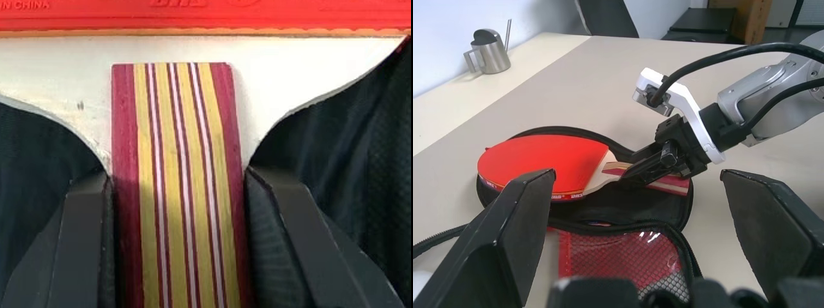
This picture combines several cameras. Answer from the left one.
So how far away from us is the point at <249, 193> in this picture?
The camera is separated from the point at <249, 193> by 87 millimeters.
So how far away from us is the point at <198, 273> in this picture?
The camera is separated from the point at <198, 273> by 79 millimeters.
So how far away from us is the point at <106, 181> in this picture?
The camera is separated from the point at <106, 181> by 82 millimeters.
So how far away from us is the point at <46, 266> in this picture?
The camera is separated from the point at <46, 266> by 63 millimeters.
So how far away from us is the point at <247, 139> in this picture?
The camera is separated from the point at <247, 139> by 95 millimeters.
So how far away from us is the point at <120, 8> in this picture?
The camera is separated from the point at <120, 8> by 103 millimeters.
